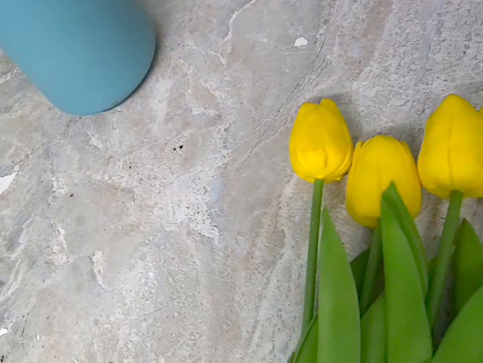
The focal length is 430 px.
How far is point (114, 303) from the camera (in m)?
0.274
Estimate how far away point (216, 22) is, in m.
0.341
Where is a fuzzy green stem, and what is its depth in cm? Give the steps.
Pixel: (454, 196)
Edge pixels: (429, 320), (458, 190)
Apparent size = sqrt((458 - 429)^2 + (320 - 190)^2) = 133 px
True size: about 5.9 cm
Depth = focal length * true size / apparent size = 430 * 5.9 / 133 = 19.1 cm
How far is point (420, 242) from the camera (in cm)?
20.4
